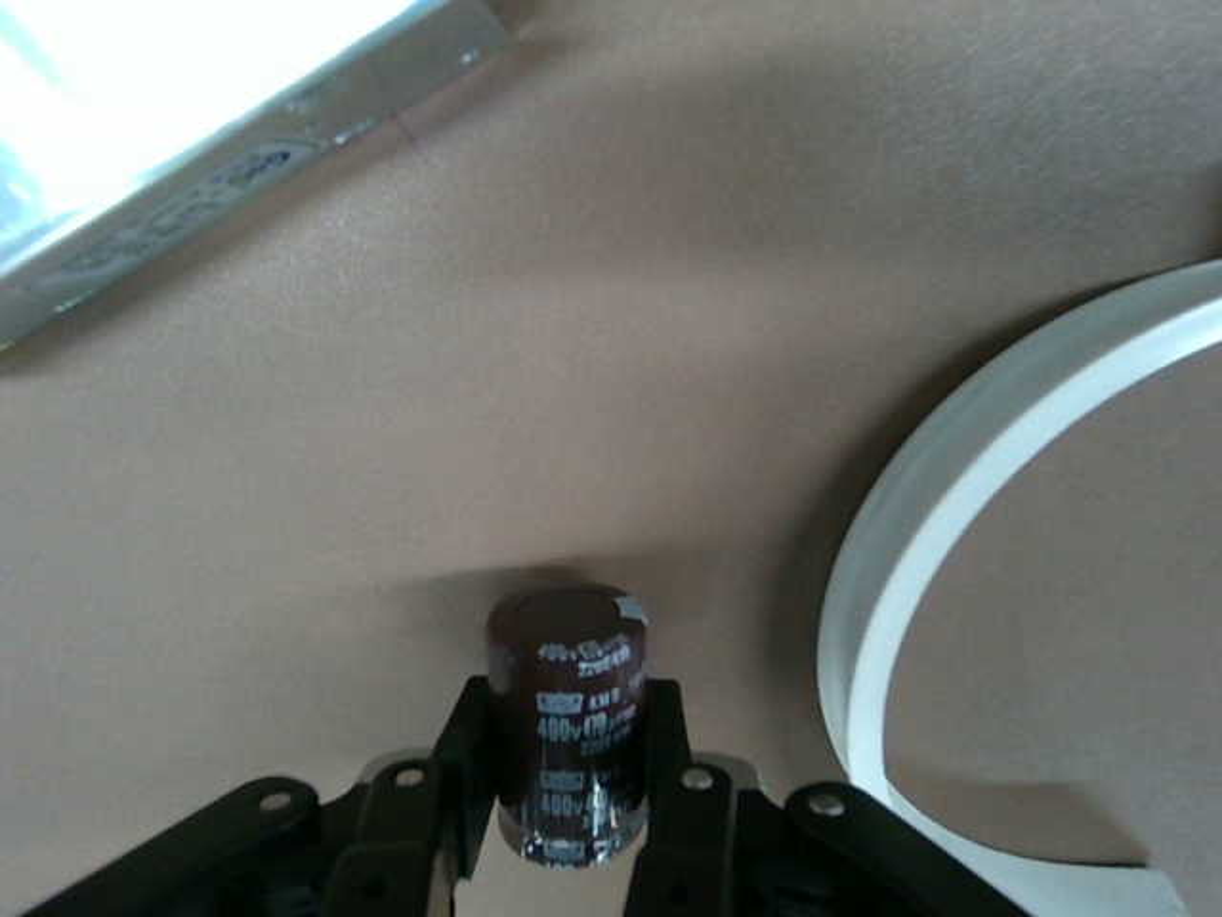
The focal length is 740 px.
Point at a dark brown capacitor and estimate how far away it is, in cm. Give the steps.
Pixel: (564, 707)
Edges: (566, 587), (566, 868)
Span in pixels = 868 − 587 = 281 px
Physical span ≈ 5.1 cm
Depth = focal length × physical span / span in pixels = 740 × 5.1 / 281 = 13.4 cm
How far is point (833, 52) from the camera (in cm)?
12.5
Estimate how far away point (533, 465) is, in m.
0.153
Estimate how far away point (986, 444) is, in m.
0.126
